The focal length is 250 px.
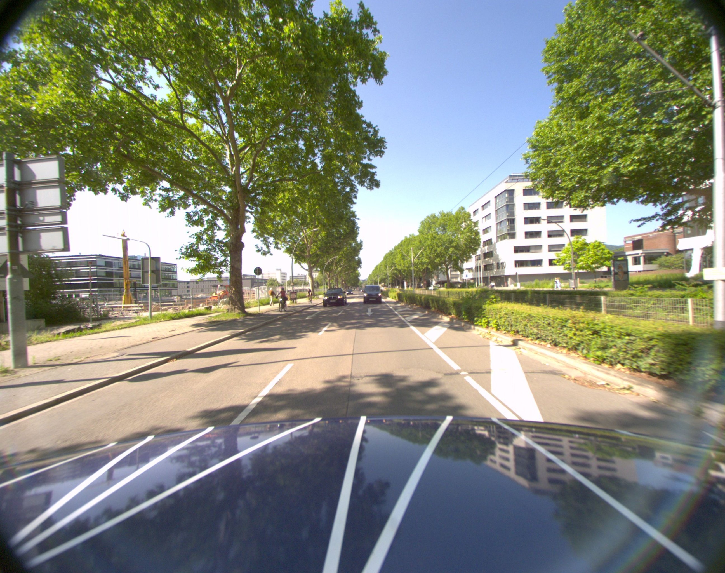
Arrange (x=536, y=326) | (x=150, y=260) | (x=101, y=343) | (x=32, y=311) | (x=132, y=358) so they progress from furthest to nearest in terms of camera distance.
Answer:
(x=32, y=311)
(x=150, y=260)
(x=101, y=343)
(x=132, y=358)
(x=536, y=326)

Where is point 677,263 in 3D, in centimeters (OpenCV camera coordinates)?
(6574, -547, 5344)

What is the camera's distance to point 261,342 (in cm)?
886

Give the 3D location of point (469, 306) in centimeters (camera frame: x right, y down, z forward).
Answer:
(413, 68, 996)

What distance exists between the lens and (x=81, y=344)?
28.2 ft

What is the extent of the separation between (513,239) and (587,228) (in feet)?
55.9

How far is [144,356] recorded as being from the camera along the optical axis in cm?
694

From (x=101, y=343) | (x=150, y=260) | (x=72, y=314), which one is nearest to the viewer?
(x=101, y=343)

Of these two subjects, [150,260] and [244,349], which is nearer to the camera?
[244,349]

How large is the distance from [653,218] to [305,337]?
27176 millimetres

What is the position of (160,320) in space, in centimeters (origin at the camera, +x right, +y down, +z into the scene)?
(-1129, 172, 1410)

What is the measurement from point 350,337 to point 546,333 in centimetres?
548

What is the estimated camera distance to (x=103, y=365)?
617 centimetres

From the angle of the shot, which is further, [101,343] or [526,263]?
[526,263]

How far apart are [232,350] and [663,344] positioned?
9291 millimetres

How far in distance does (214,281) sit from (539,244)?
66.1m

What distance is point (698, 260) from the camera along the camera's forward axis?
103 ft

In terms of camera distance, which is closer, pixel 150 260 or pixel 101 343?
pixel 101 343

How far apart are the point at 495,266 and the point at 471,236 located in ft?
42.2

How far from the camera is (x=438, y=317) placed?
13041 millimetres

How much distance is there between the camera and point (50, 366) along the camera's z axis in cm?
608

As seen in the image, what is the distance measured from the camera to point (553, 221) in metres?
58.6

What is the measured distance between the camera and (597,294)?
12.3 m
